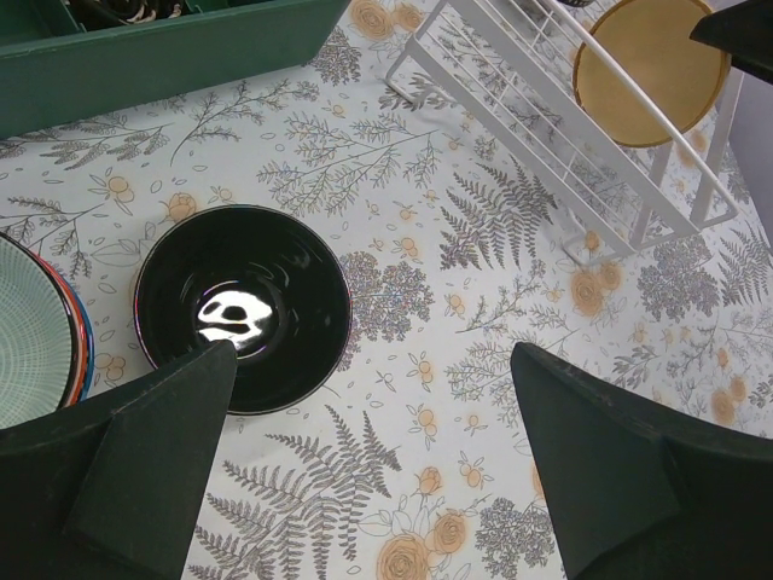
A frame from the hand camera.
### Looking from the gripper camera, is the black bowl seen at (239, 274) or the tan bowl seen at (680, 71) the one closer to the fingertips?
black bowl

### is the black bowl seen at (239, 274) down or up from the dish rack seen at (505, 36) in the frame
down

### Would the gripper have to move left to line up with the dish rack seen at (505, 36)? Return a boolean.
False

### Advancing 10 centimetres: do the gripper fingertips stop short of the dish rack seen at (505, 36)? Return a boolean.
True

